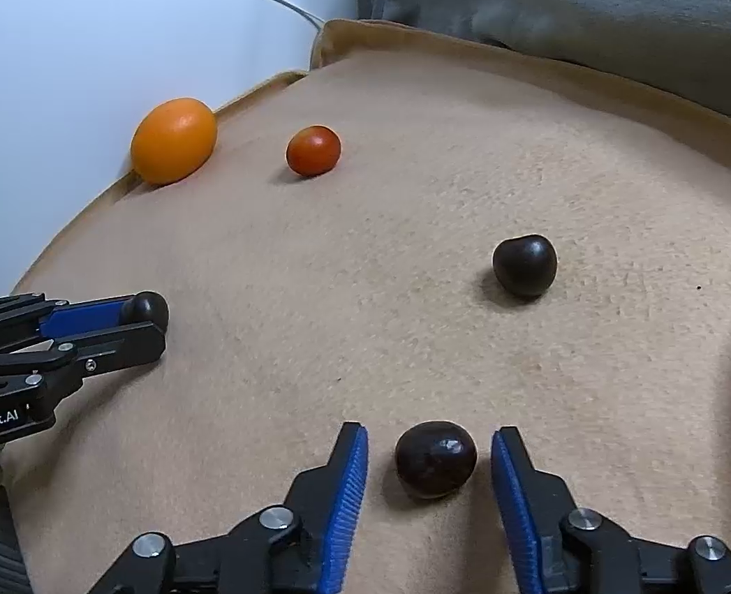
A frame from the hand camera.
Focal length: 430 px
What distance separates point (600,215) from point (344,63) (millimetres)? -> My estimate is 294 millimetres.
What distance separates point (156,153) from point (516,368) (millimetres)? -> My estimate is 292 millimetres.
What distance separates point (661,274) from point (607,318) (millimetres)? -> My estimate is 36 millimetres.
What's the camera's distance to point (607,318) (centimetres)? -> 14.2 centimetres.
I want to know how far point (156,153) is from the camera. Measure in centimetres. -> 28.8 centimetres or so.
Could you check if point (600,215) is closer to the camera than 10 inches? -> Yes
